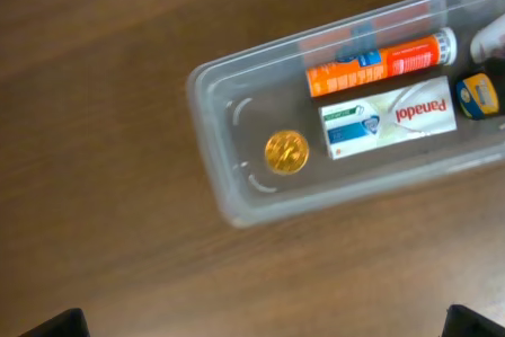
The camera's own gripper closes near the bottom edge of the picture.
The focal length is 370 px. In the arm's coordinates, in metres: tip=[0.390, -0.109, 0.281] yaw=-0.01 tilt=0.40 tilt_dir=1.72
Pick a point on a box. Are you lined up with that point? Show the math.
Box: at (388, 118)
Going straight down, the gripper lands at: (287, 211)
Offset right in the picture ≈ 0.094 m
Offset up in the picture ≈ 0.093 m
Picture right, in the arm's axes = (cos(yaw), sin(yaw)) = (cos(-0.01), sin(-0.01)) = (1.000, -0.010)
Picture up, in the arm's axes = (-sin(yaw), cos(yaw)) = (0.010, 1.000)
Move = offset right · picture right + offset up · picture up = 0.094 · (1.000, -0.010) + 0.093 · (0.010, 1.000) = (0.095, 0.092) m
Goal = tip + move = (0.390, -0.109) + (0.095, 0.092) = (0.485, -0.017) m
Distance to move = √(0.095² + 0.092²) = 0.132 m
Lined up (within 0.02 m)? 0.132 ≥ 0.02, so no
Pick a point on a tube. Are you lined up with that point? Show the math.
Tube: at (375, 63)
Going straight down, the gripper lands at: (287, 211)
Offset right in the picture ≈ 0.082 m
Offset up in the picture ≈ 0.145 m
Picture right, in the arm's axes = (cos(yaw), sin(yaw)) = (cos(-0.01), sin(-0.01)) = (1.000, -0.010)
Picture up, in the arm's axes = (-sin(yaw), cos(yaw)) = (0.010, 1.000)
Move = offset right · picture right + offset up · picture up = 0.082 · (1.000, -0.010) + 0.145 · (0.010, 1.000) = (0.083, 0.144) m
Goal = tip + move = (0.390, -0.109) + (0.083, 0.144) = (0.473, 0.035) m
Distance to move = √(0.083² + 0.144²) = 0.166 m
Lined up (within 0.02 m)? 0.166 ≥ 0.02, so no
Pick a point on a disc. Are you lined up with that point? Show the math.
Disc: at (286, 152)
Going straight down, the gripper lands at: (287, 211)
Offset right in the picture ≈ -0.001 m
Offset up in the picture ≈ 0.059 m
Picture right, in the arm's axes = (cos(yaw), sin(yaw)) = (cos(-0.01), sin(-0.01)) = (1.000, -0.010)
Picture up, in the arm's axes = (-sin(yaw), cos(yaw)) = (0.010, 1.000)
Move = offset right · picture right + offset up · picture up = -0.001 · (1.000, -0.010) + 0.059 · (0.010, 1.000) = (0.000, 0.059) m
Goal = tip + move = (0.390, -0.109) + (0.000, 0.059) = (0.390, -0.050) m
Distance to move = √(0.000² + 0.059²) = 0.059 m
Lined up (within 0.02 m)? 0.059 ≥ 0.02, so no
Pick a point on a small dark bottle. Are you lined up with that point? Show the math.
Small dark bottle: at (479, 96)
Going straight down, the gripper lands at: (287, 211)
Offset right in the picture ≈ 0.169 m
Offset up in the picture ≈ 0.111 m
Picture right, in the arm's axes = (cos(yaw), sin(yaw)) = (cos(-0.01), sin(-0.01)) = (1.000, -0.010)
Picture up, in the arm's axes = (-sin(yaw), cos(yaw)) = (0.010, 1.000)
Move = offset right · picture right + offset up · picture up = 0.169 · (1.000, -0.010) + 0.111 · (0.010, 1.000) = (0.170, 0.109) m
Goal = tip + move = (0.390, -0.109) + (0.170, 0.109) = (0.560, 0.000) m
Distance to move = √(0.170² + 0.109²) = 0.202 m
Lined up (within 0.02 m)? 0.202 ≥ 0.02, so no
